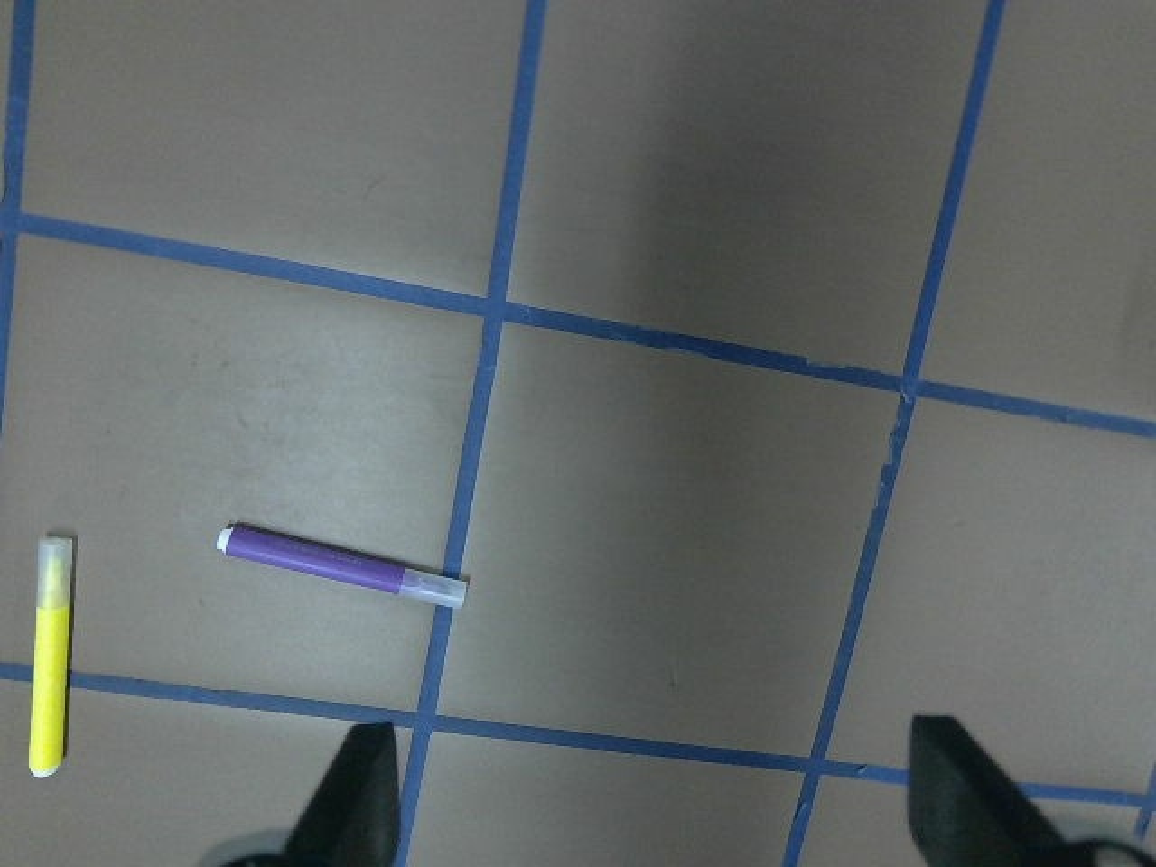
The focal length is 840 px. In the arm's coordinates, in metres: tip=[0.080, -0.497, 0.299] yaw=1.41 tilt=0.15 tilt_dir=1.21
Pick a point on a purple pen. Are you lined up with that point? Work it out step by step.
Purple pen: pixel (275, 550)
Going straight down, the gripper lands at: (528, 463)
Offset right in the image ≈ -0.138 m
Offset up in the image ≈ -0.040 m
Image right, in the arm's axes = (cos(yaw), sin(yaw)) = (cos(1.41), sin(1.41)) = (0.160, 0.987)
Image up, in the arm's axes = (-sin(yaw), cos(yaw)) = (-0.987, 0.160)
Move = offset right × image right + offset up × image up = -0.138 × (0.160, 0.987) + (-0.040) × (-0.987, 0.160) = (0.017, -0.143) m
New position = tip + move = (0.080, -0.497) + (0.017, -0.143) = (0.097, -0.640) m
Distance to move = √(0.017² + (-0.143)²) = 0.144 m
Lined up (within 0.02 m)? 0.144 ≥ 0.02, so no
